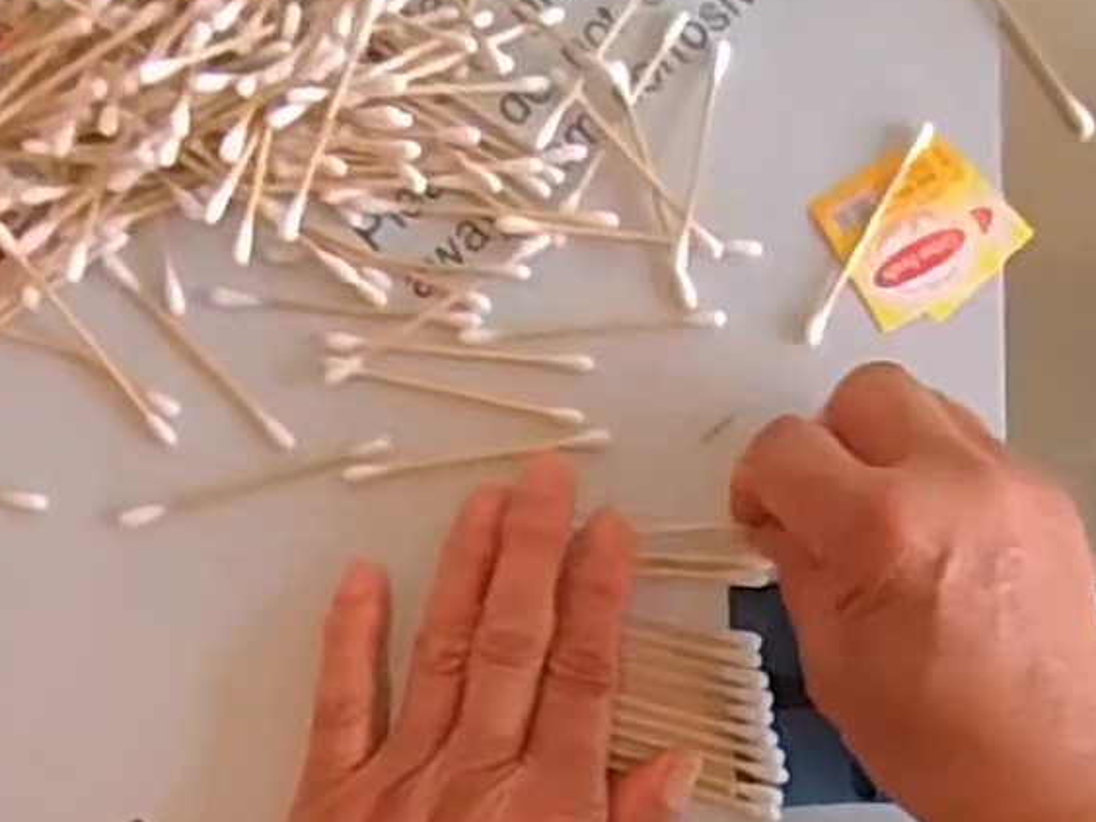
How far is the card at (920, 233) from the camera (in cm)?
38.8
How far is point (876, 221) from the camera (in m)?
0.38
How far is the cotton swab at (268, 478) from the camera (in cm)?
36.4
